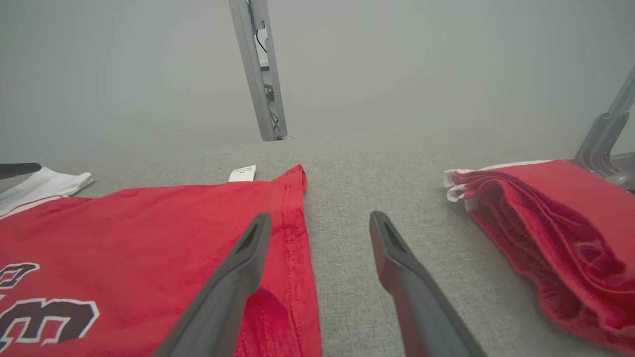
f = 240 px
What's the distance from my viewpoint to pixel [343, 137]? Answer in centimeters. 36.2 cm.
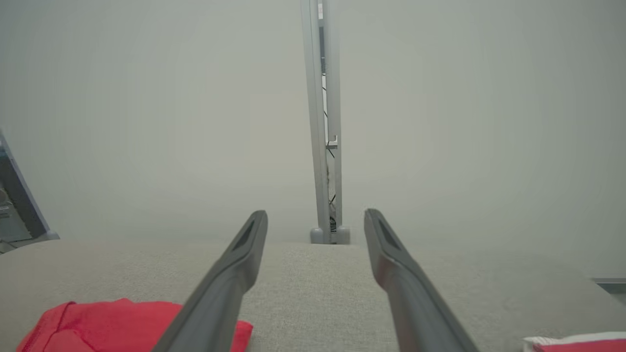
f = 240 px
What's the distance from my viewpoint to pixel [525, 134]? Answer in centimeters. 54.0 cm.
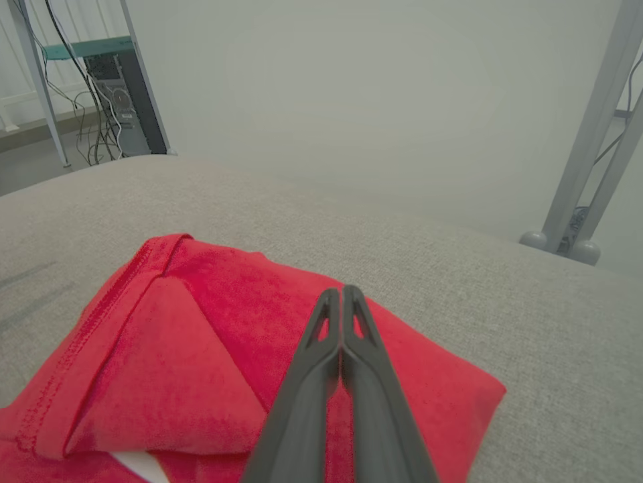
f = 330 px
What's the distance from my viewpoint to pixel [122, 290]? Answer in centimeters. 19.0 cm.
